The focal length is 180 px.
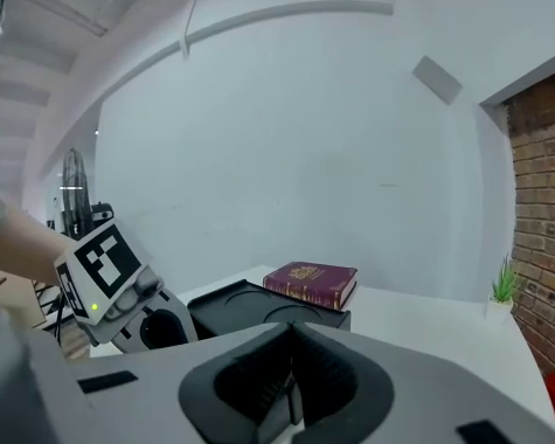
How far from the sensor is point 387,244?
2.463 ft

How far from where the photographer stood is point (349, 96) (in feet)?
2.43

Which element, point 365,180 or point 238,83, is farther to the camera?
point 238,83

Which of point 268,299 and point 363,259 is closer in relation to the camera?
point 268,299

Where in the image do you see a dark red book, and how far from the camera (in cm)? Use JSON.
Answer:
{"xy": [312, 281], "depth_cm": 45.0}

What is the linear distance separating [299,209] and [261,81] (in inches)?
29.40

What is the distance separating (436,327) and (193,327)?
46.3 centimetres

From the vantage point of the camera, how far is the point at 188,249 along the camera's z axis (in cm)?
101.7

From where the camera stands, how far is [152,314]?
0.18 meters

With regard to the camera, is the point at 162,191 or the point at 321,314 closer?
the point at 321,314

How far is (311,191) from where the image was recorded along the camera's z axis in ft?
2.69

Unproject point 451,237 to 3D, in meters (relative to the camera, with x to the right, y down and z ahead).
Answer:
(0.888, 0.069, 0.663)

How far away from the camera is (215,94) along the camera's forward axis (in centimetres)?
90.6

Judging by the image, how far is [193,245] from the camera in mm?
1006

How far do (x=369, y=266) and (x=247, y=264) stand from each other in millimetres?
633

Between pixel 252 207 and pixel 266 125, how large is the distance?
427 millimetres

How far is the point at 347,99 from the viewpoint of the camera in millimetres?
745

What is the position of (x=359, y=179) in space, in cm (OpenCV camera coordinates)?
(37.8, -20.3, 76.4)
